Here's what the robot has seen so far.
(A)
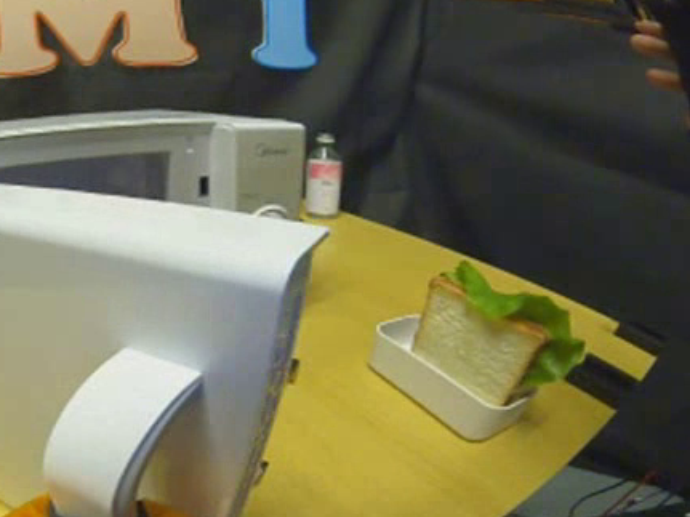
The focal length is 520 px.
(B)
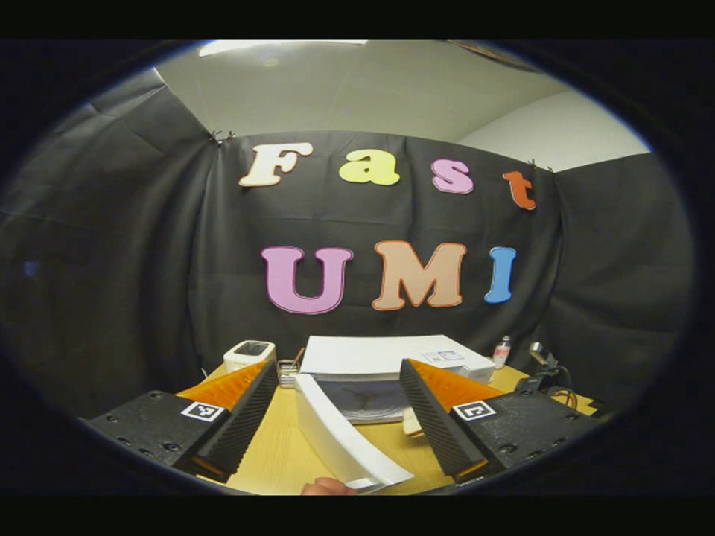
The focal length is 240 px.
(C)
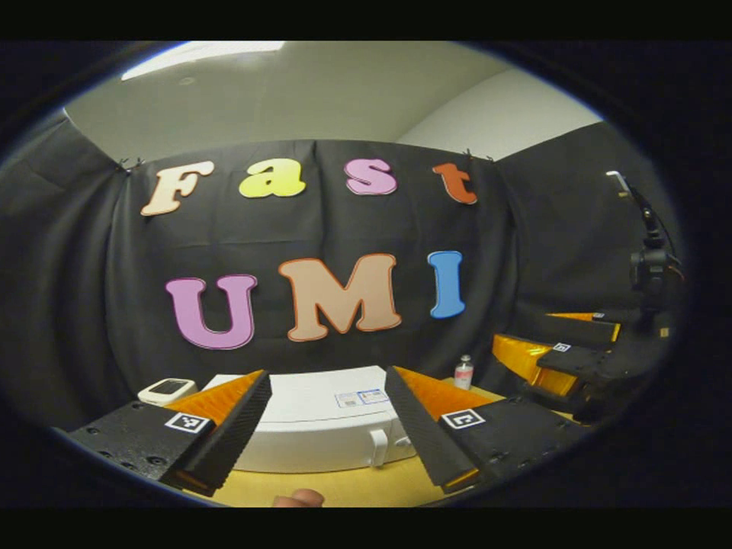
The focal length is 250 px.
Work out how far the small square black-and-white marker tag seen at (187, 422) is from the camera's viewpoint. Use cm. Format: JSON {"result_cm": 4.8}
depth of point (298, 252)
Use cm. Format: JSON {"result_cm": 62.5}
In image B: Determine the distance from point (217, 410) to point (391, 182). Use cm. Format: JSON {"result_cm": 80.2}
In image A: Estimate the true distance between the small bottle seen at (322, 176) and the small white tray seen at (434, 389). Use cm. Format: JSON {"result_cm": 60.7}
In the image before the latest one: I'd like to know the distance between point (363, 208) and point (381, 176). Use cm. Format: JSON {"result_cm": 14.5}
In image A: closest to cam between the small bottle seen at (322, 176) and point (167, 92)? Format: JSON {"result": "point (167, 92)"}
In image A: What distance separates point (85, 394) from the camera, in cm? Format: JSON {"result_cm": 10.2}
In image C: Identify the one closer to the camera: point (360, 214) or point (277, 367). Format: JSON {"result": "point (277, 367)"}
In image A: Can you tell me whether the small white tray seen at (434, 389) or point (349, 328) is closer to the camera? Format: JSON {"result": "small white tray seen at (434, 389)"}
